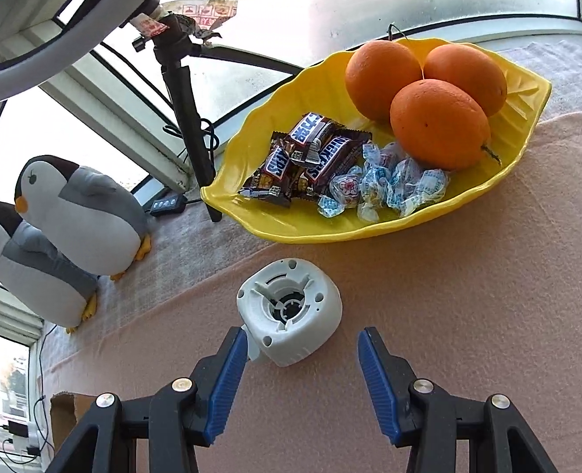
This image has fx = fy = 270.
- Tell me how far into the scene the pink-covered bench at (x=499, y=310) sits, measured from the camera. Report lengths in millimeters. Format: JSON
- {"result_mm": 125}
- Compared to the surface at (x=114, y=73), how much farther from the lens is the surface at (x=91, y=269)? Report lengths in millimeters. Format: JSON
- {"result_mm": 75}
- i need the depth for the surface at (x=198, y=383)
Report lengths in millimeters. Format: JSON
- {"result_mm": 73}
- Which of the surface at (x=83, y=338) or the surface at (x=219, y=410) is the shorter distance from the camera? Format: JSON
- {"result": "surface at (x=219, y=410)"}
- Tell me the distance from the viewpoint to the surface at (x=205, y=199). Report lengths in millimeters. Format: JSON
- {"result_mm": 196}
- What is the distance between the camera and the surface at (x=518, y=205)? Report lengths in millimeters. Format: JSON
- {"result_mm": 143}
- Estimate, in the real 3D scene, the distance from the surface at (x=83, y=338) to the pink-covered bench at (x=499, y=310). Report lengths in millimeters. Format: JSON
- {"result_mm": 545}
